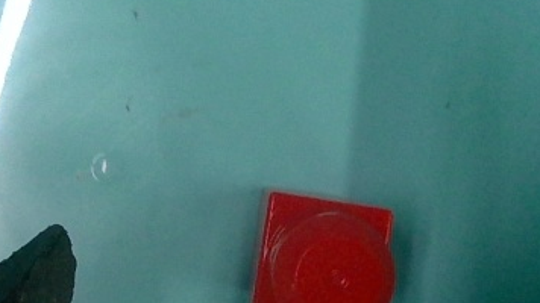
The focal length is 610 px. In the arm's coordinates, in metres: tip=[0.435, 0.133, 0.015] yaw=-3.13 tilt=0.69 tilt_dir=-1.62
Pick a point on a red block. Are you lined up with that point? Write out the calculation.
Red block: at (325, 265)
Spot straight below the gripper: (299, 241)
Gap right in the image ≈ 0.006 m
Gap up in the image ≈ -0.005 m
Image right, in the arm's axes = (cos(yaw), sin(yaw)) = (cos(-3.13), sin(-3.13)) = (-1.000, -0.012)
Image up, in the arm's axes = (-sin(yaw), cos(yaw)) = (0.012, -1.000)
Move = gap right · image right + gap up · image up = 0.006 · (-1.000, -0.012) + (-0.005) · (0.012, -1.000) = (-0.006, 0.005) m
Goal = tip + move = (0.435, 0.133) + (-0.006, 0.005) = (0.429, 0.138) m
Length of the move = √((-0.006)² + 0.005²) = 0.008 m
Lined up (within 0.02 m)? 0.008 < 0.02, so yes
